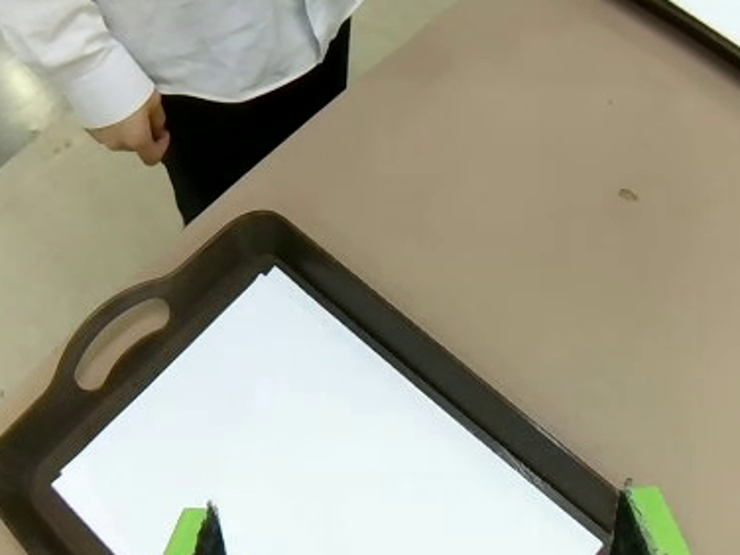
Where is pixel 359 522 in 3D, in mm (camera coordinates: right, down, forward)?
(-7, 155, 433)

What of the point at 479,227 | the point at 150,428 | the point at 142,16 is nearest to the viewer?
the point at 150,428

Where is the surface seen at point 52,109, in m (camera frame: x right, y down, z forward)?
(-0.806, -0.429, 1.653)

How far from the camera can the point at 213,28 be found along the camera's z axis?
2.040 feet

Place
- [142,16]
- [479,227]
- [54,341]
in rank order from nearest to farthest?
[479,227], [142,16], [54,341]

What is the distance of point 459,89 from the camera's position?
0.591 m

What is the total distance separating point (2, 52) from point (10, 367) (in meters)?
0.947

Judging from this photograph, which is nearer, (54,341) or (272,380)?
(272,380)

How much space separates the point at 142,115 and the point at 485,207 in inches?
12.05

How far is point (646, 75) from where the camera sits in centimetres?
60.5

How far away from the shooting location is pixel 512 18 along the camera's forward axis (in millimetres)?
631

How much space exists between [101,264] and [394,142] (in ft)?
3.545

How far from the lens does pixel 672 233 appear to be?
532 mm

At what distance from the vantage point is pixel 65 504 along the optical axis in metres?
0.436

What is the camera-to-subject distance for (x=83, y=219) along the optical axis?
1.512m

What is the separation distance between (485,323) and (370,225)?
4.46 inches

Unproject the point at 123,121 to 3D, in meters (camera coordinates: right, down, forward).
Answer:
(-0.214, -0.136, 0.583)

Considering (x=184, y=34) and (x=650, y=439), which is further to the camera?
(x=184, y=34)

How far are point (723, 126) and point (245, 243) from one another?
1.415 ft

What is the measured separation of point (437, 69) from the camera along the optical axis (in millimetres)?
601

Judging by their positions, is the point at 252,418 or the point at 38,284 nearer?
the point at 252,418

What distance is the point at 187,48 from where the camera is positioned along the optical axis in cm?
62.9

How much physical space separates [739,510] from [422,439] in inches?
9.22
